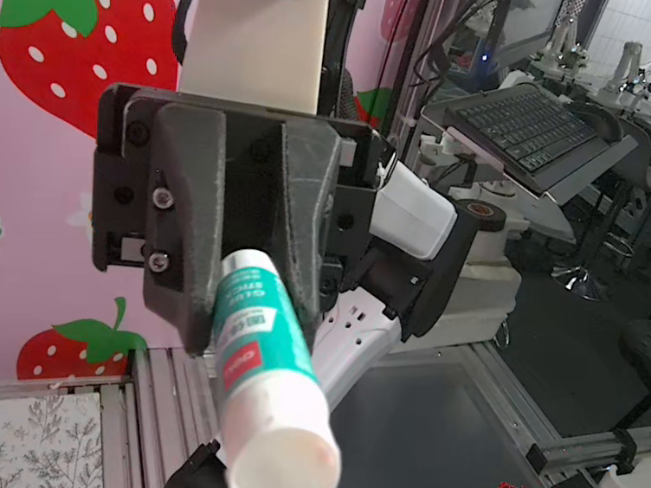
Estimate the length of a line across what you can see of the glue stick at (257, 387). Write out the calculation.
Physical size ≈ 1.7 cm
Endpoints: (223, 395), (314, 375)
Size in the image = √((314 − 223)² + (395 − 375)²) = 93 px
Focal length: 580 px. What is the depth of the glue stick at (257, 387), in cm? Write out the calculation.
Depth = focal length × physical size ÷ size in the image = 580 × 1.7 ÷ 93 = 10.6 cm
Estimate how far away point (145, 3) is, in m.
0.556
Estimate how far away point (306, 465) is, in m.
0.101
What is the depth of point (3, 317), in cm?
67.2
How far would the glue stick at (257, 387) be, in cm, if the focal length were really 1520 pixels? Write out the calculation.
Depth = focal length × physical size ÷ size in the image = 1520 × 1.7 ÷ 93 = 27.8 cm
